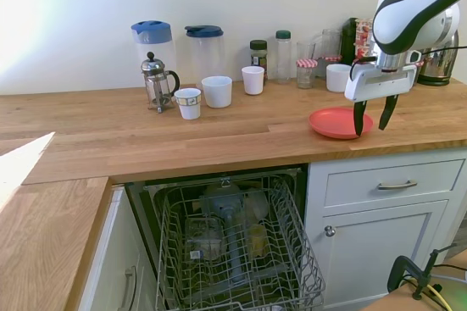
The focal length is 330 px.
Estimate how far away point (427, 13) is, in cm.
54.2
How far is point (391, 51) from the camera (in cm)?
61.7
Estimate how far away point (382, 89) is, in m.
0.789
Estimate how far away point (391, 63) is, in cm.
73.2
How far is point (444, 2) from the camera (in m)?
0.519
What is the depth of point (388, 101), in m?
0.845
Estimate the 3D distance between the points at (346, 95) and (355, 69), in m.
0.060
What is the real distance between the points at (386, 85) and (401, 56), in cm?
7.6
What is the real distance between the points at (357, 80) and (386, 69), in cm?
7.9
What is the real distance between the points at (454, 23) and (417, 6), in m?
0.130
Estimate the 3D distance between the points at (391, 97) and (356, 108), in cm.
10.2
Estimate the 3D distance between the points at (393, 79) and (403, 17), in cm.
23.1
